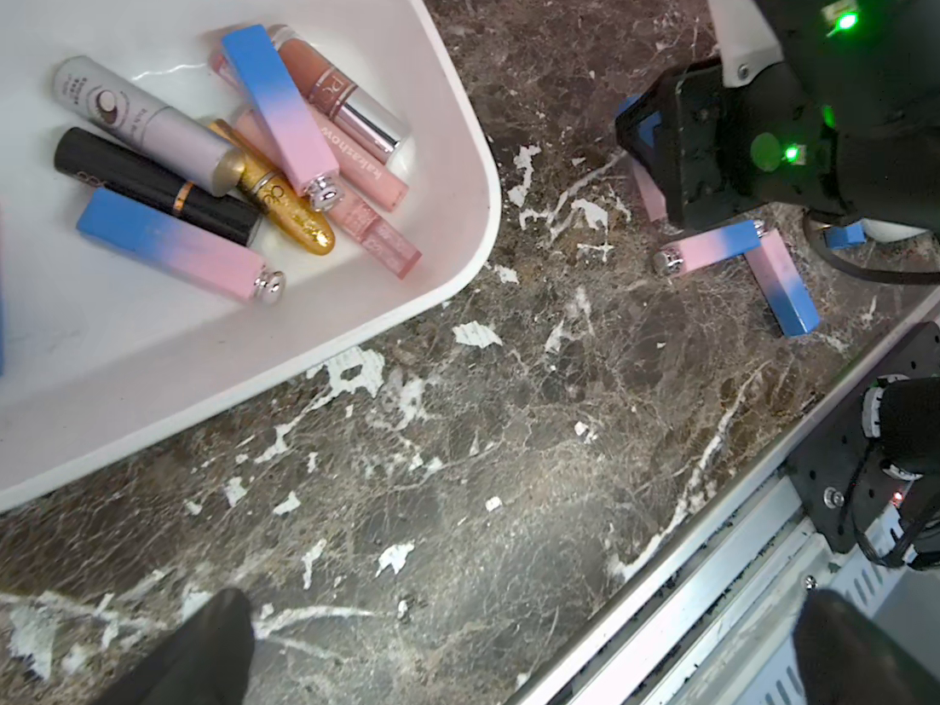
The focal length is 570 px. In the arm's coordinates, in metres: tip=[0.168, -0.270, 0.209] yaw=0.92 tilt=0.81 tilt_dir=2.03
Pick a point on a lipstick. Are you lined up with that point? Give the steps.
Lipstick: at (97, 161)
Going straight down, the gripper lands at: (346, 502)
Error right in the image: about -0.111 m
Error up in the image: about 0.133 m
Image right, in the arm's axes = (cos(yaw), sin(yaw)) = (cos(0.92), sin(0.92)) = (0.606, 0.796)
Image up, in the arm's axes = (-sin(yaw), cos(yaw)) = (-0.796, 0.606)
Move = error right * image right + error up * image up = -0.111 * (0.606, 0.796) + 0.133 * (-0.796, 0.606) = (-0.173, -0.008) m
Goal = tip + move = (0.168, -0.270) + (-0.173, -0.008) = (-0.005, -0.278) m
Length of the move = sqrt((-0.173)^2 + (-0.008)^2) = 0.173 m
Lined up (within 0.02 m)? 0.173 >= 0.02, so no
